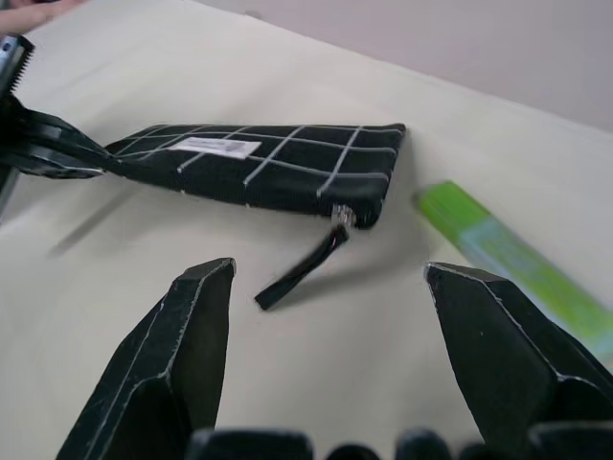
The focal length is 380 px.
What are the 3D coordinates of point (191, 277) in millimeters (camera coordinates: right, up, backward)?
(-23, -10, -80)

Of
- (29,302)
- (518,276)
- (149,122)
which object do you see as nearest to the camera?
(518,276)

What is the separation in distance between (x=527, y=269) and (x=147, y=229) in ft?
0.796

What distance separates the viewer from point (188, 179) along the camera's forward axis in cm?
22.6

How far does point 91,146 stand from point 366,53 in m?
0.244

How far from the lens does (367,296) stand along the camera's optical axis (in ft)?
0.682

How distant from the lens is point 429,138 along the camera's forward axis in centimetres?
26.6

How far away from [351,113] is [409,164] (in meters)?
0.072

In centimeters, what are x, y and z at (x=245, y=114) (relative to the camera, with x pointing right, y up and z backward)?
(-4.8, 9.9, -32.5)

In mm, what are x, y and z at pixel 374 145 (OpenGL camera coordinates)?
(45, 53, -236)

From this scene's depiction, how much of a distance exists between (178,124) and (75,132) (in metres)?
0.106

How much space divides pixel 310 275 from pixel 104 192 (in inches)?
7.67

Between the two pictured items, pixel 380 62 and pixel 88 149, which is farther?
pixel 380 62

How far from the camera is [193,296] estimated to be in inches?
2.83

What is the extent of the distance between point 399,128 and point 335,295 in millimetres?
132

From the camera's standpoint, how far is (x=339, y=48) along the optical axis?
357 mm

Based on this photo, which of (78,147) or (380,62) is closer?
(78,147)

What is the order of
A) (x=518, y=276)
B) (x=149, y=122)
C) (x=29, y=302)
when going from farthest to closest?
(x=149, y=122), (x=29, y=302), (x=518, y=276)

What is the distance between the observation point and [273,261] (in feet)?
0.763

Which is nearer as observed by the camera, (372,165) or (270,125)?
(372,165)

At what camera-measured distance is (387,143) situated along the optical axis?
237 mm

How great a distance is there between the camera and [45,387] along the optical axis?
0.217 m

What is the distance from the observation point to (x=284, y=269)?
22.7cm
